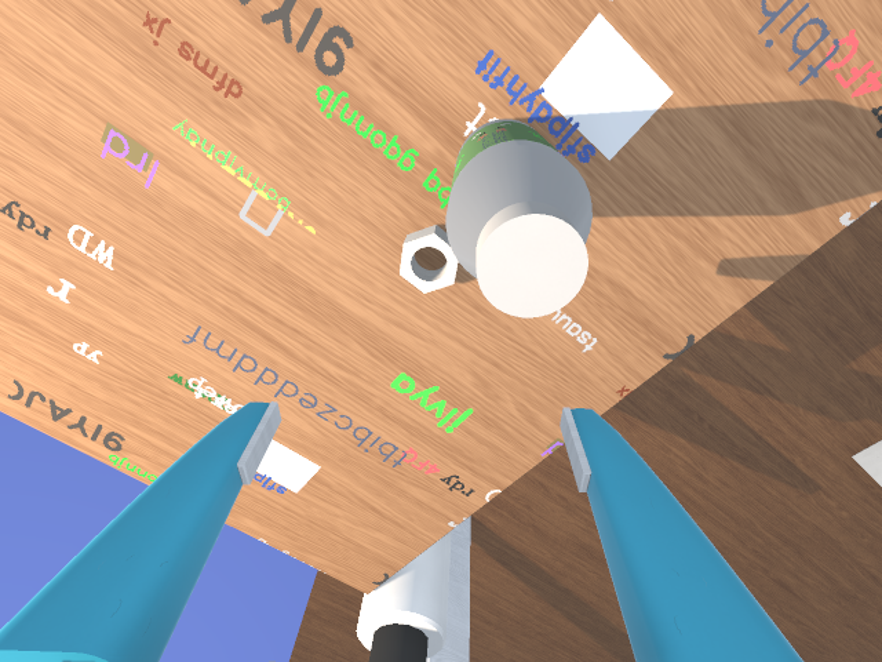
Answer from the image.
Q: in the gripper frame, how should the end effector translate to align with the bottle at <525, 235>? Answer: right by 2.9 centimetres, then up by 6.3 centimetres
Straight-line distance, gripper fingertips to the nut at <425, 275>? Answer: 13.3 centimetres
The spot at <392, 104> within 10 centimetres of the fingers' ends? Answer: no
how far left-right is the spot at <849, 138> relative to the hand Answer: right by 21.0 centimetres
The spot at <784, 51>: lateral and vertical shift needed to align the TCP? Answer: right by 16.5 centimetres, then up by 10.7 centimetres
Is it an upward or downward move in the gripper's image to point at the spot at <849, 138>? Answer: up
how far do the fingers have to go forward to get to the spot at <784, 51> Answer: 13.7 centimetres
